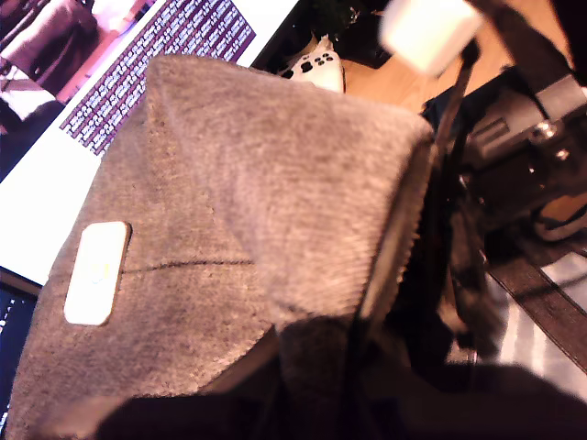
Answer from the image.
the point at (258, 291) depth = 11.8 centimeters
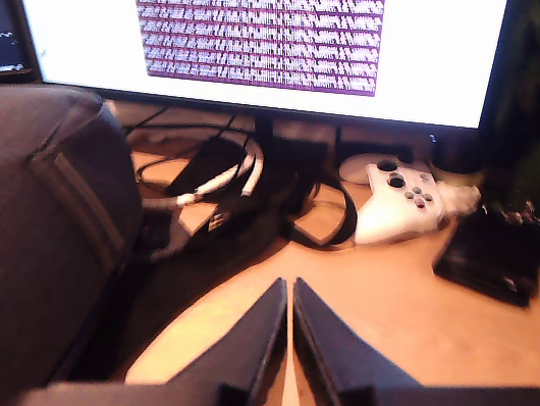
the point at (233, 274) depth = 47.5 centimeters
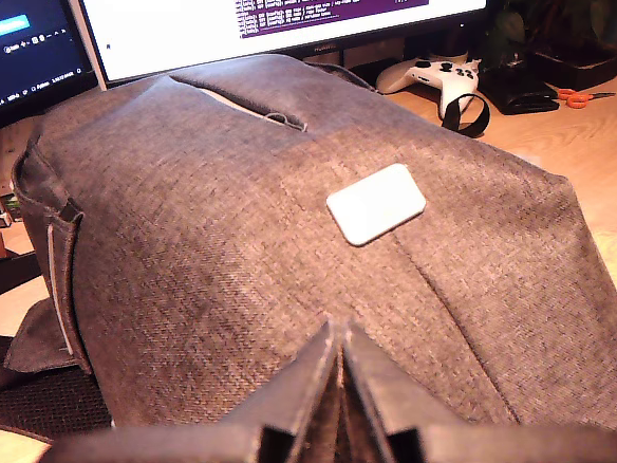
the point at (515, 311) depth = 19.7 centimeters
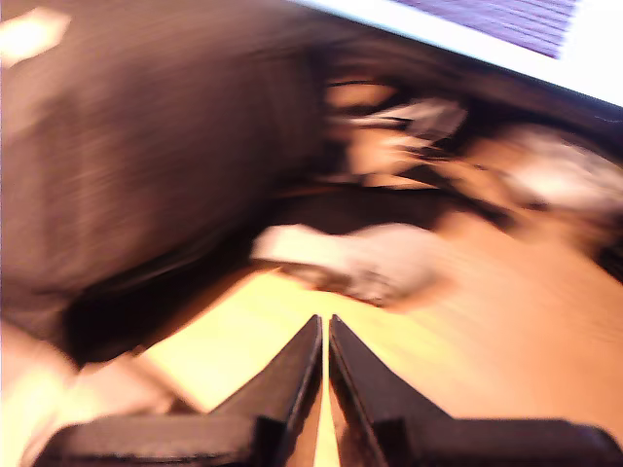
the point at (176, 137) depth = 34.4 centimeters
